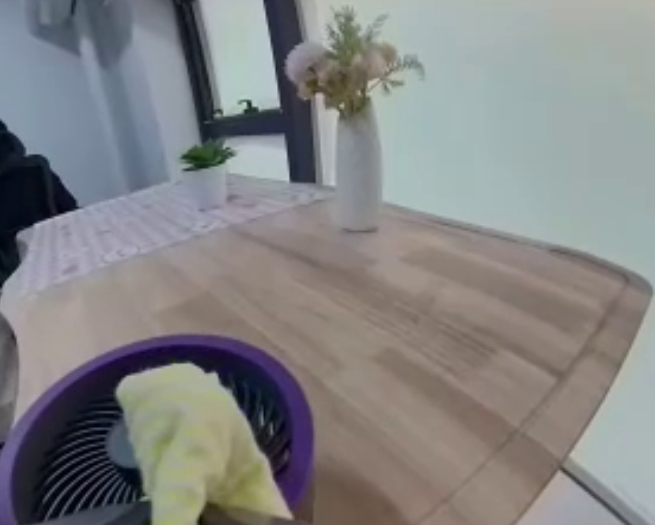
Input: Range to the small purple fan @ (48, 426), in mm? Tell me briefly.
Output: 132 mm, roughly.
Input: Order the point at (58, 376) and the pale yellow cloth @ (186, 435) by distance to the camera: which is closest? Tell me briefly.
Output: It's the pale yellow cloth @ (186, 435).
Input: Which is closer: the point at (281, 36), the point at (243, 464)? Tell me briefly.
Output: The point at (243, 464) is closer.
